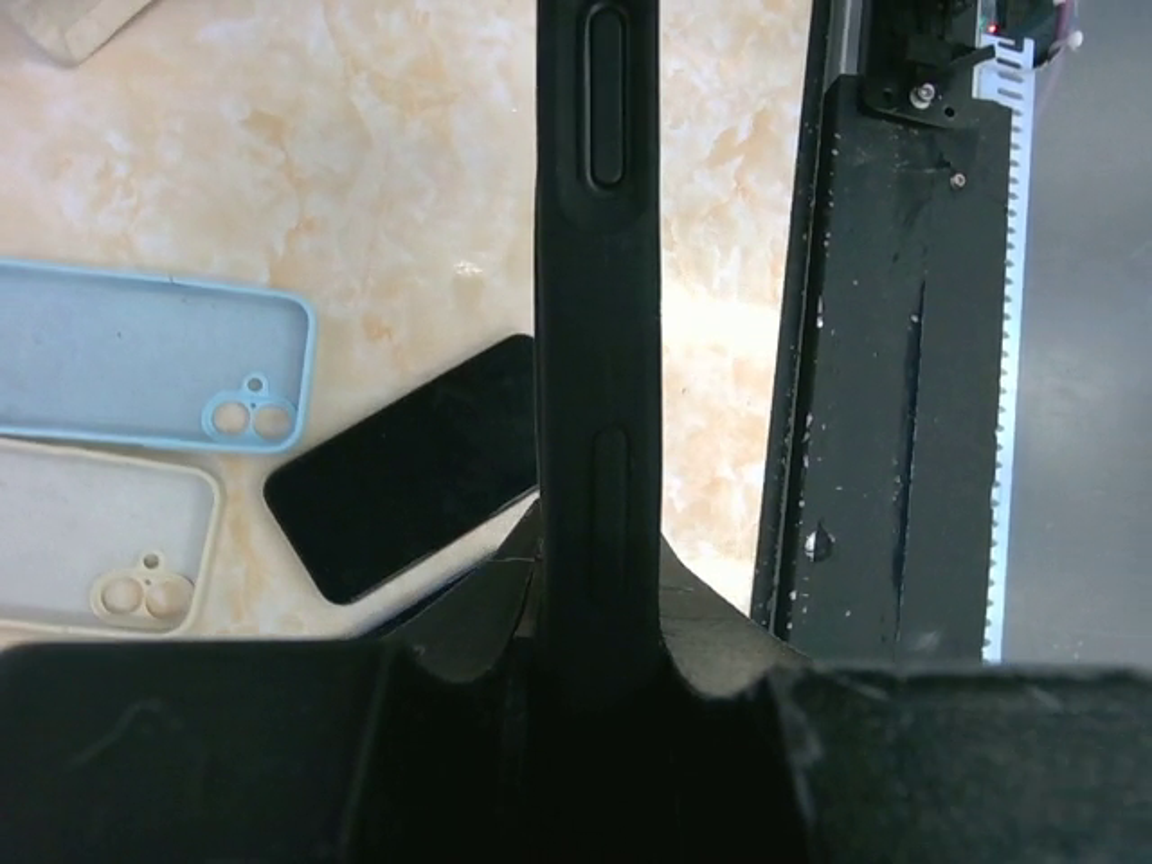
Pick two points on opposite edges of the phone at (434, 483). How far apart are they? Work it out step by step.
Real size: about 7.0 cm
Edge pixels: (390, 406), (464, 534)
Size in pixels = sqrt((464 - 390)^2 + (534 - 406)^2) = 148 px
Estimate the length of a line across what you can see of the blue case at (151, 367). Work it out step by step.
Real size: about 7.9 cm
Edge pixels: (144, 445), (160, 275)
Size in pixels = sqrt((160 - 144)^2 + (445 - 275)^2) = 171 px
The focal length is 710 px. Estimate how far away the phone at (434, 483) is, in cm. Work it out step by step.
Depth = focal length * real size / size in pixels = 710 * 7.0 / 148 = 33.6 cm
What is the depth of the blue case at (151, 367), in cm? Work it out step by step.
Depth = focal length * real size / size in pixels = 710 * 7.9 / 171 = 32.8 cm
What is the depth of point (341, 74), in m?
0.35
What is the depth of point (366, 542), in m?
0.32
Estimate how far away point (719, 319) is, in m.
0.38
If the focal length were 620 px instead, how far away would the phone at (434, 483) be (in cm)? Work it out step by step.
Depth = focal length * real size / size in pixels = 620 * 7.0 / 148 = 29.3 cm
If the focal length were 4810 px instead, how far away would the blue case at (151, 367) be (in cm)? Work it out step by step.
Depth = focal length * real size / size in pixels = 4810 * 7.9 / 171 = 222.2 cm
